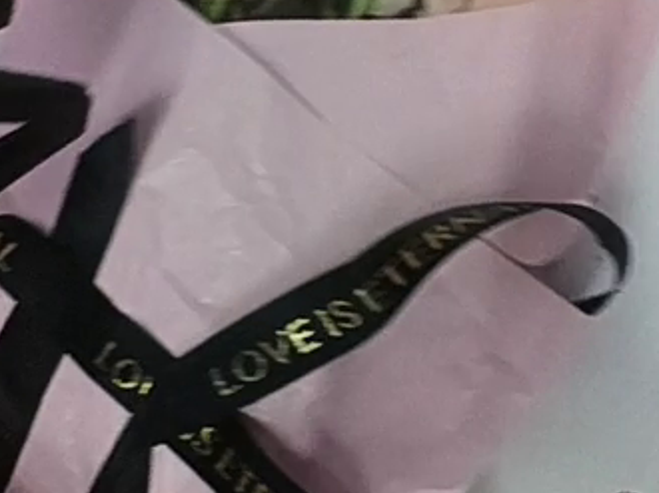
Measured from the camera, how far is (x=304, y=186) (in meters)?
0.224

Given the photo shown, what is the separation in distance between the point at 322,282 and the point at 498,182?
63 mm

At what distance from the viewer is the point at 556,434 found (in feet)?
0.688

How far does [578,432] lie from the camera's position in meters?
0.208

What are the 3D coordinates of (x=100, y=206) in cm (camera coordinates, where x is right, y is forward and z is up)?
(-8.1, 23.4, 1.3)

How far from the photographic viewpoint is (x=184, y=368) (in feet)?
0.703

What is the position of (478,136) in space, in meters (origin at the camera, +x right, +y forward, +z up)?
(0.048, 0.215, 0.035)

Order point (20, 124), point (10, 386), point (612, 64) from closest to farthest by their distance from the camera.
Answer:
point (20, 124)
point (612, 64)
point (10, 386)

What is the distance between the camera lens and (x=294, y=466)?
199 mm

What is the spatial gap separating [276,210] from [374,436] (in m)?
0.079

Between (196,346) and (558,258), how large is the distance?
0.378 ft

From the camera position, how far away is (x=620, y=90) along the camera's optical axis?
21.1cm

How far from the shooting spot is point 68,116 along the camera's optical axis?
0.579 feet

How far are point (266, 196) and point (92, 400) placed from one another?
0.302 feet

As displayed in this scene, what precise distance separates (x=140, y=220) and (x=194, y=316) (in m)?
0.039

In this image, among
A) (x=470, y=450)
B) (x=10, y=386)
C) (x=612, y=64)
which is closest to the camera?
(x=470, y=450)

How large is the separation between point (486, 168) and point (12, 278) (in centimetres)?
17.2

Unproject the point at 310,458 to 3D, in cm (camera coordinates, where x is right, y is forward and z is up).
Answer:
(-0.6, 19.8, -6.3)

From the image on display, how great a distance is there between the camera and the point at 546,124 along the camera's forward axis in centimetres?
20.9

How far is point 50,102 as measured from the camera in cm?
16.8

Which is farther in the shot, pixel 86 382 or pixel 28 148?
pixel 86 382

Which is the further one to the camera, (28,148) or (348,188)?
(348,188)

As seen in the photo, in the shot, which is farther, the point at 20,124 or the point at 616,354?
the point at 616,354
